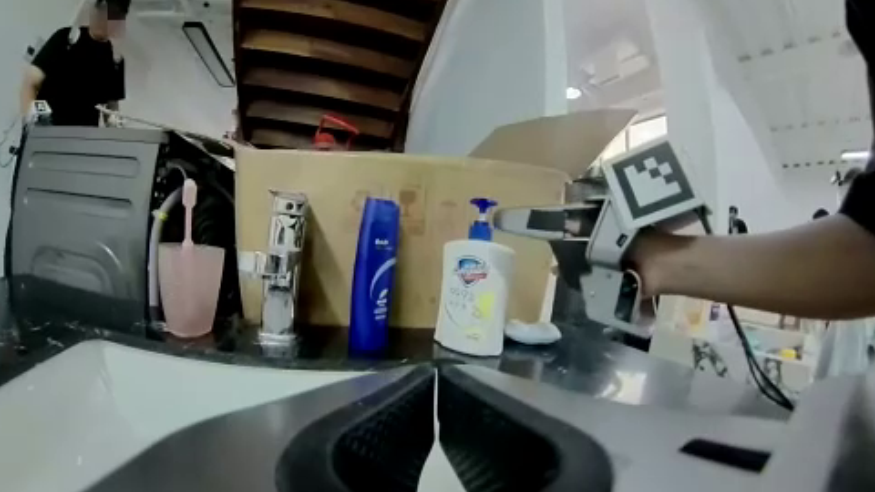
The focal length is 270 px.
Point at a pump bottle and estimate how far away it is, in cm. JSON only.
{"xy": [476, 294], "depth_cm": 33.3}
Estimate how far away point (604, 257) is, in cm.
20.3
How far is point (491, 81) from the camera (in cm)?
111.4
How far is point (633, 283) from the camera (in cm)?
20.5
